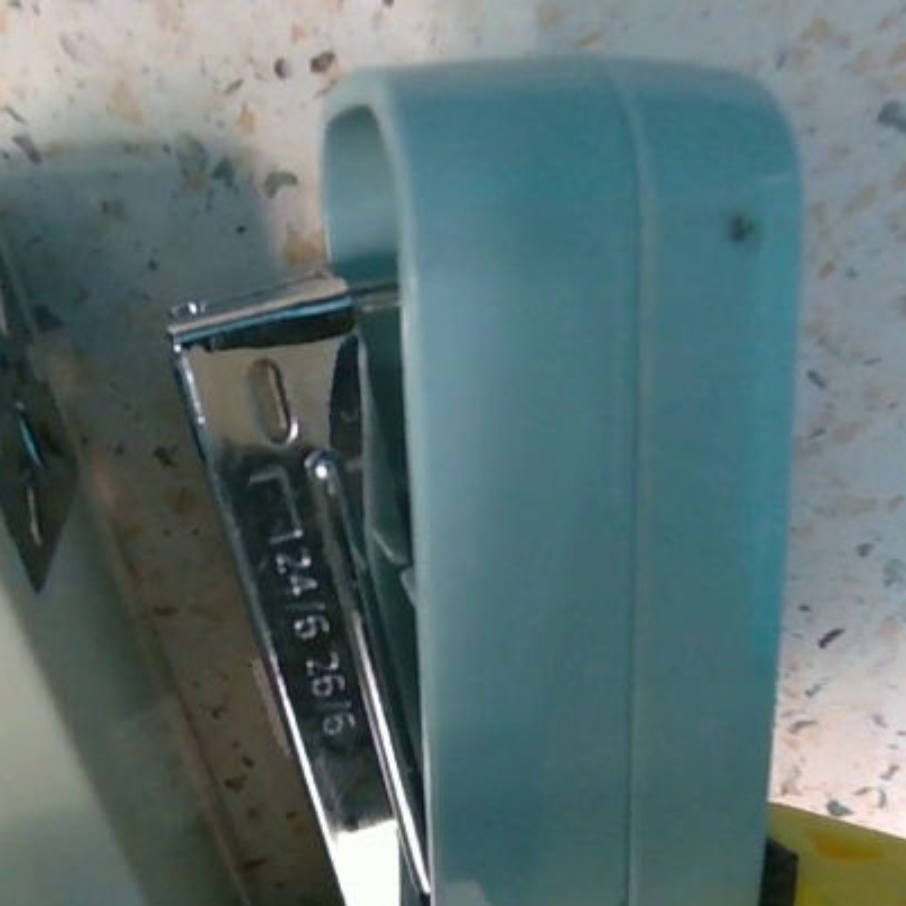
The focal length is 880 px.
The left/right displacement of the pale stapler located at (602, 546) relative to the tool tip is 14 mm right.
